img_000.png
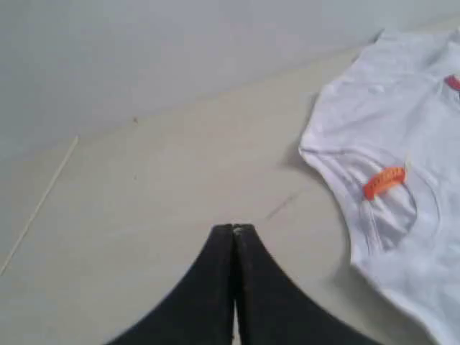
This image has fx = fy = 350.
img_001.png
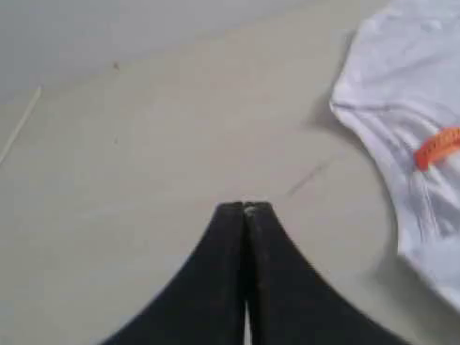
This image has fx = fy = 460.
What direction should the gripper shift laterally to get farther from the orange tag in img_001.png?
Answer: Left
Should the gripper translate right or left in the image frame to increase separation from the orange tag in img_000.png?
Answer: Left
